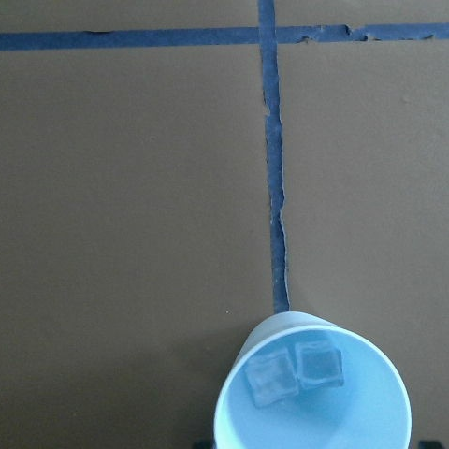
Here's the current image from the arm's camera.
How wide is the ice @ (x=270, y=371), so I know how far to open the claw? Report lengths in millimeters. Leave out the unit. 26
